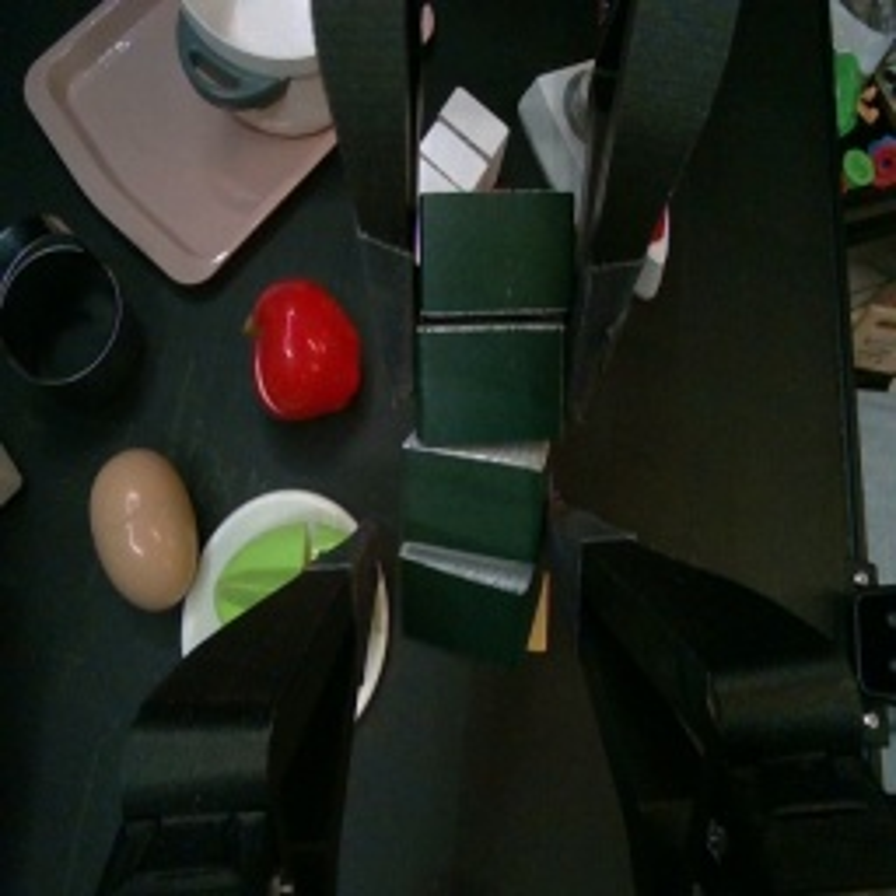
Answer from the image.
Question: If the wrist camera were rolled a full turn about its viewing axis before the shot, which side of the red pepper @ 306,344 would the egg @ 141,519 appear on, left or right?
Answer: left

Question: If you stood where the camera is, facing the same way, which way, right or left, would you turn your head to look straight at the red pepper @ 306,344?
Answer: left

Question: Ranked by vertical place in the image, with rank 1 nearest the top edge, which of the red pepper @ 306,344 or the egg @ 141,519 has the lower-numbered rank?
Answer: the red pepper

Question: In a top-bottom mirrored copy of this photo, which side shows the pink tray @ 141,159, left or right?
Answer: left

